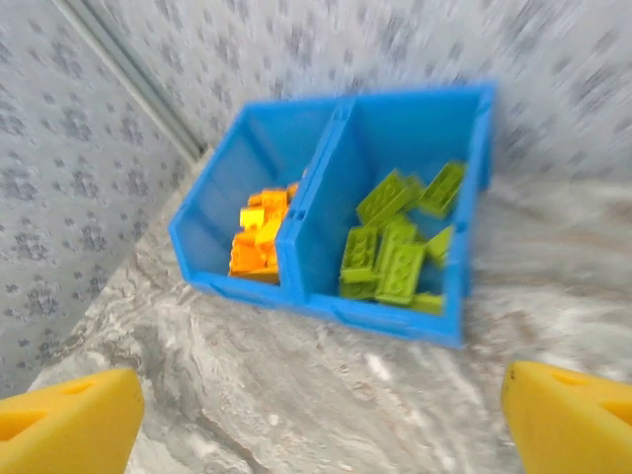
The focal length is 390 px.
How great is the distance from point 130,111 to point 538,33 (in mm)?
578

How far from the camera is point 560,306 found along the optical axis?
1.118 ft

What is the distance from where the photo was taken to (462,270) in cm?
29.7

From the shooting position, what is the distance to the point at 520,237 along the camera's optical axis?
39.0 centimetres

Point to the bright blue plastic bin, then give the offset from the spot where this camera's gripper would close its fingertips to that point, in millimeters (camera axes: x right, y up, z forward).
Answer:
[474, 197], offset (125, 67, 214)

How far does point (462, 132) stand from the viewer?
0.41 metres

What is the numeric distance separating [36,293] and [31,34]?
35.2cm

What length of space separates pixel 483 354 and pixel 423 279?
0.297 feet

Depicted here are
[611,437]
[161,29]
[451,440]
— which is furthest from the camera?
[161,29]

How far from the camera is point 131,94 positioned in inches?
24.38

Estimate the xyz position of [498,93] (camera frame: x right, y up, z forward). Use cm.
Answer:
(17.8, 14.2, 37.8)

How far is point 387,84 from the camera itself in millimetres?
428

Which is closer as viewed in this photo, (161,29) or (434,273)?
(434,273)

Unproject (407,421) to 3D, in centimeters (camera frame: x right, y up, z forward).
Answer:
(7.8, -16.0, 33.3)

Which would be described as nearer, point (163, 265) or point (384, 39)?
point (384, 39)

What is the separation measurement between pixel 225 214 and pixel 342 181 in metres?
0.16

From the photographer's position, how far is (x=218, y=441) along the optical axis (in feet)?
1.25

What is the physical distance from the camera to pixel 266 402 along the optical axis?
388 millimetres
